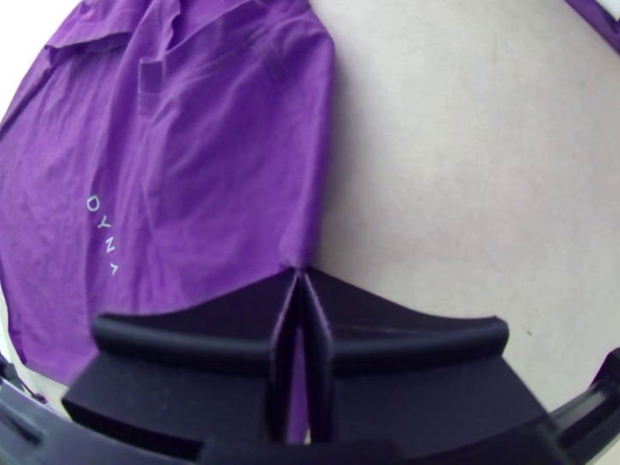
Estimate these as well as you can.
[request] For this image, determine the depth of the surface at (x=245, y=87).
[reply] 12.3 centimetres
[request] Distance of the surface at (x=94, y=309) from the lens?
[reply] 18.2 centimetres
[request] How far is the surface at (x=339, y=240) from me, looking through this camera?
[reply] 12.7 centimetres
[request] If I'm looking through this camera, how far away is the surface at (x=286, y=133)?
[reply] 12.5 centimetres
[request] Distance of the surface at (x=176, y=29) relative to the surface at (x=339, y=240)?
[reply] 16.2 centimetres
